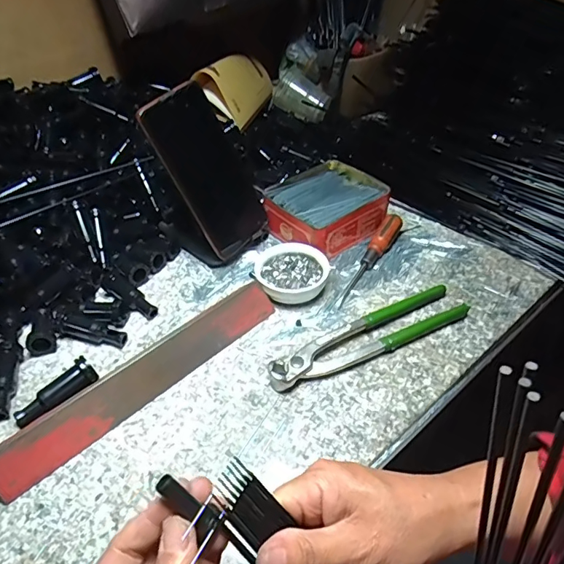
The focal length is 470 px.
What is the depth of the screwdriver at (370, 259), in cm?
49.5
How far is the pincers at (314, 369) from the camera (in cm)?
42.1
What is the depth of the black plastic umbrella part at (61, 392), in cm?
38.1
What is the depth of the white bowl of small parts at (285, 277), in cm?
47.5
